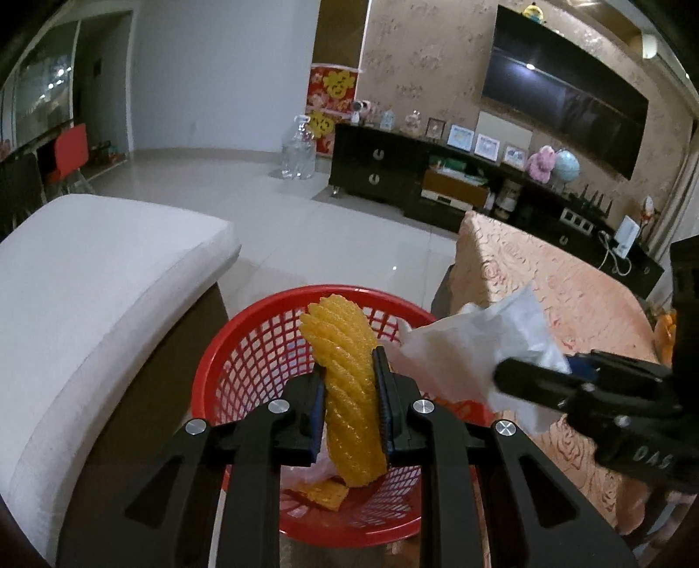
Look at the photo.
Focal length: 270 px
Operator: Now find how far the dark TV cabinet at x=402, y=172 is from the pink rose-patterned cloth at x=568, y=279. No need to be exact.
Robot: 1046 mm
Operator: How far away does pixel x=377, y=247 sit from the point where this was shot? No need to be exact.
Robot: Roughly 1187 mm from the viewpoint.
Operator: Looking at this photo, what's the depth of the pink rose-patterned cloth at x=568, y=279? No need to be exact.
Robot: The camera is 469 mm from the pink rose-patterned cloth at x=568, y=279.
